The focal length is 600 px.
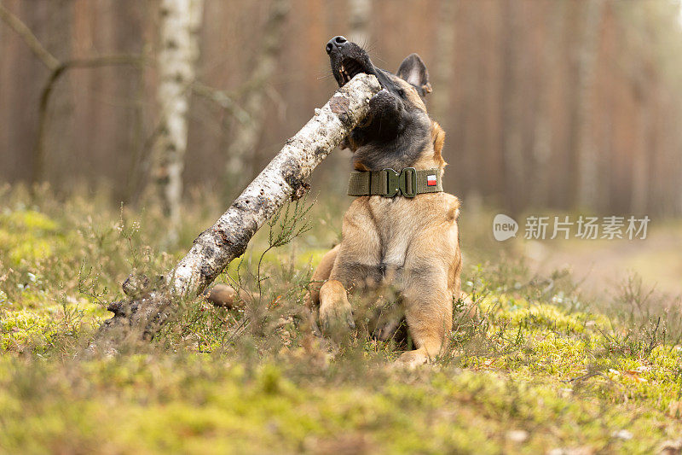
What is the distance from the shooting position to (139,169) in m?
8.41

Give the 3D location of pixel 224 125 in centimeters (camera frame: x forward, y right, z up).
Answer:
(1181, -230, 202)

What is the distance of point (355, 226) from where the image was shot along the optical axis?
3959 millimetres

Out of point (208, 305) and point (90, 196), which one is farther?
point (90, 196)

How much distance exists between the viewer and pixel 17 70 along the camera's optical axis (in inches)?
502

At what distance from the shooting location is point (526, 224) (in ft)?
47.6

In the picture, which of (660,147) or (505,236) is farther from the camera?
(660,147)

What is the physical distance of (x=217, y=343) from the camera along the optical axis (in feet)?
11.6

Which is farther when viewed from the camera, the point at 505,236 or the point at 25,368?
the point at 505,236

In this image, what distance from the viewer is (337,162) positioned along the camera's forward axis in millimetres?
13250

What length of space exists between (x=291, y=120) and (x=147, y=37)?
4696 millimetres

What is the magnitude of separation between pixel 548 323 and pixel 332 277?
6.58ft

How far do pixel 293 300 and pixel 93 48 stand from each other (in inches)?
410

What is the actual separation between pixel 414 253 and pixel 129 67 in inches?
436

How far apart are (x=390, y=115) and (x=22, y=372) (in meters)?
2.65

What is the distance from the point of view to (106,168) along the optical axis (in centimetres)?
1348

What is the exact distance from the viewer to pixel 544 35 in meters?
22.5

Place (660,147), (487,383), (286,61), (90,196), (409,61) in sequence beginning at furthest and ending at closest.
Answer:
(660,147), (286,61), (90,196), (409,61), (487,383)

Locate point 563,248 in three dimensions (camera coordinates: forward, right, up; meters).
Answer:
(14.95, 5.56, -0.53)

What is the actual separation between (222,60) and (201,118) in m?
1.34

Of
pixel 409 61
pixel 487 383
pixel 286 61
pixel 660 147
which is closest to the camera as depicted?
pixel 487 383

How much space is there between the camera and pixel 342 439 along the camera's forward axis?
6.19 ft

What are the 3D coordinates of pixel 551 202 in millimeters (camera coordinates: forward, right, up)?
(23047, 8110, 954)
